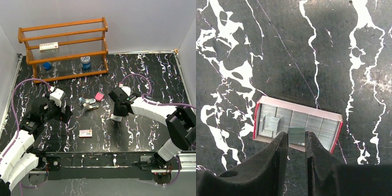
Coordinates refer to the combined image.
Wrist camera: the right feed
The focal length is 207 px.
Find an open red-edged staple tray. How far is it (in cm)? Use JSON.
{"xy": [313, 124], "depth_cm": 17.3}
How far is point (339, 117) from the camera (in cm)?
16.6
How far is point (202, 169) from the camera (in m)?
0.21
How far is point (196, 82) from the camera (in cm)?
17.3
